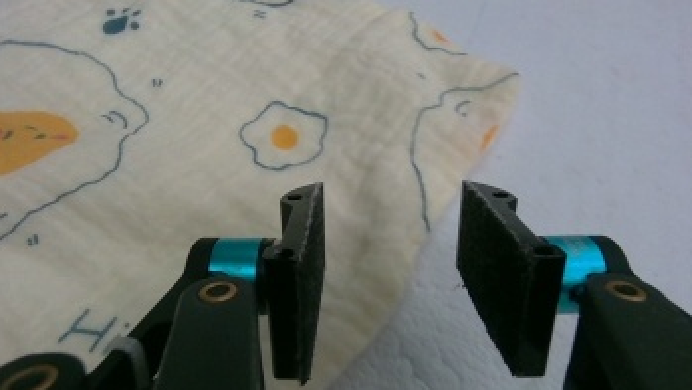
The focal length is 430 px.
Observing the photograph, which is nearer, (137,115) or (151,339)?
(151,339)

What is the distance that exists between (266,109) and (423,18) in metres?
0.08

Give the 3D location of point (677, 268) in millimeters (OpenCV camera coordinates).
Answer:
(105, 23, 135)

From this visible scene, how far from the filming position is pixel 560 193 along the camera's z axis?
0.14m

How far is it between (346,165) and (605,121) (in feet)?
0.34

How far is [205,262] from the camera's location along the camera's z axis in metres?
0.08

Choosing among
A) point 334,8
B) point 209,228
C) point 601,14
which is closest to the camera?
point 209,228

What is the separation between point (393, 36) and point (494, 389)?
0.422ft

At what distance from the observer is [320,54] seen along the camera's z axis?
0.16 m

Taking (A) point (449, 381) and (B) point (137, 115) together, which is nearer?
(A) point (449, 381)

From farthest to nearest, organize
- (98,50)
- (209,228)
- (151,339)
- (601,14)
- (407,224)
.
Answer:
(601,14) > (98,50) > (407,224) > (209,228) > (151,339)

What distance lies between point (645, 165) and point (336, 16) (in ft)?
0.42

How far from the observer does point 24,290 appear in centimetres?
11.1

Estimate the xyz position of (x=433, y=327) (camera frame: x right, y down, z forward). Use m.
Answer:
(0.024, 0.037, 0.117)

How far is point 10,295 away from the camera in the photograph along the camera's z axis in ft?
0.36

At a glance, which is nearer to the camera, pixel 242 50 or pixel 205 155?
pixel 205 155

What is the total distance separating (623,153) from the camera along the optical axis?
0.16 m

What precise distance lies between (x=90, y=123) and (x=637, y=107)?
20.0 cm

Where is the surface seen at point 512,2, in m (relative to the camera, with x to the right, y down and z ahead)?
(0.075, -0.086, 0.194)

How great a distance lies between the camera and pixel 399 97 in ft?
0.49

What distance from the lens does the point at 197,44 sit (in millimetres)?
160

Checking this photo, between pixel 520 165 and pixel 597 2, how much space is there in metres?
0.11

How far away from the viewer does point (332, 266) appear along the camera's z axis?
0.405 ft
